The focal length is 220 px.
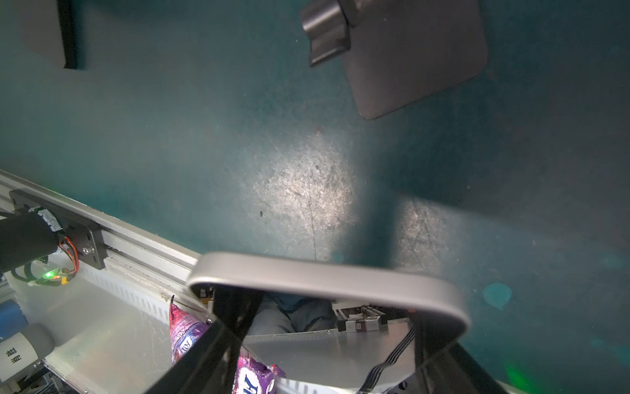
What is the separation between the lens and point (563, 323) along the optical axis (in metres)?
0.141

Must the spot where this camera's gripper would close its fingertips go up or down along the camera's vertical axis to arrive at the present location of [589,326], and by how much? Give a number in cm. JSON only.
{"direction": "down", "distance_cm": 2.9}

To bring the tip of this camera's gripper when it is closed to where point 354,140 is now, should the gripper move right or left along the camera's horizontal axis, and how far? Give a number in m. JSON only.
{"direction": "right", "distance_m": 0.020}

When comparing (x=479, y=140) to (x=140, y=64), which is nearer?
(x=479, y=140)

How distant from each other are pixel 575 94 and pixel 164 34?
0.904 feet

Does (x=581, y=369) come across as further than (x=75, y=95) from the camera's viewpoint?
No

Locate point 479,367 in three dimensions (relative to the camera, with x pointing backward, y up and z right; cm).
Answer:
(-7.1, -5.3, 4.8)

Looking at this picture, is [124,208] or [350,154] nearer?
[350,154]

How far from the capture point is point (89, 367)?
0.477 metres

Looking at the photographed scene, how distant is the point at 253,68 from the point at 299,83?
3.9cm

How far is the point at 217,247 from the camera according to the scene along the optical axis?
0.766 feet

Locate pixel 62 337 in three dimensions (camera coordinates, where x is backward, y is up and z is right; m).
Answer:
(-0.479, -0.298, -0.570)

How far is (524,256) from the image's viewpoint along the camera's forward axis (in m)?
0.138

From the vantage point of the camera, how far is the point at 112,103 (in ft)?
0.738

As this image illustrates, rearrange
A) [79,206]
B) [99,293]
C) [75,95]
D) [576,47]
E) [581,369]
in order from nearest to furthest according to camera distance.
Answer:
[576,47] → [581,369] → [75,95] → [79,206] → [99,293]

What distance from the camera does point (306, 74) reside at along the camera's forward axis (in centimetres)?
15.1

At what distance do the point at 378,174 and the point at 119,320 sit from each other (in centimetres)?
47.8

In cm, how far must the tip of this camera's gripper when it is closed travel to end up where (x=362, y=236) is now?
8.3

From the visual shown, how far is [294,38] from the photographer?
0.147 metres

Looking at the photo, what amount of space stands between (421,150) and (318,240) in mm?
102

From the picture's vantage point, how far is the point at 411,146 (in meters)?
0.141

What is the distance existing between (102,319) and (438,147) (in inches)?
22.26

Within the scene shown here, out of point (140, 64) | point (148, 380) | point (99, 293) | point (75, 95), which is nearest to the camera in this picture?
point (140, 64)

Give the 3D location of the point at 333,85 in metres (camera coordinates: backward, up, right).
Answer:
(-0.147, 0.064, 0.005)

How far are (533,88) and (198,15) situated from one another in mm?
222

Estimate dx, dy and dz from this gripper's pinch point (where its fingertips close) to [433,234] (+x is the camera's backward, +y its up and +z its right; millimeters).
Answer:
(-58, 21, 74)

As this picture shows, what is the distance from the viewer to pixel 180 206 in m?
0.234
